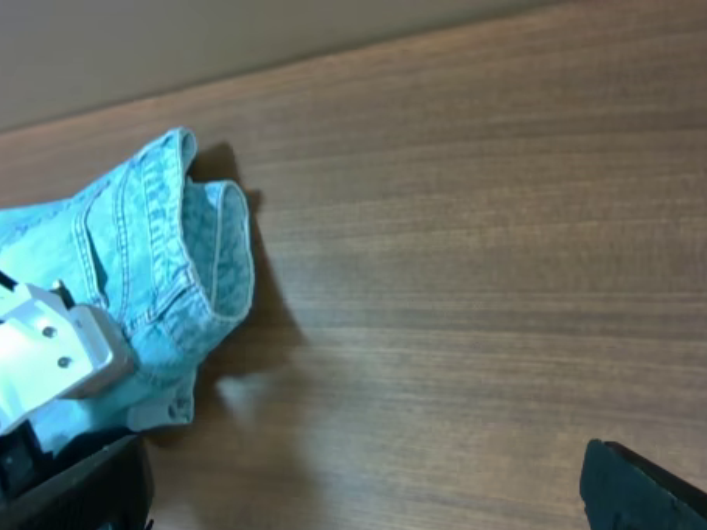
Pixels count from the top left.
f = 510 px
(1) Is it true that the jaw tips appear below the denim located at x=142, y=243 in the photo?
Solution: yes
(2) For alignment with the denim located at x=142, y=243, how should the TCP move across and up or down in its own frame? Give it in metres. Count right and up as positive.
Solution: (-0.160, -0.048)
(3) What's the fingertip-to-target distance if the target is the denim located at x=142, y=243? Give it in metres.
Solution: 0.296
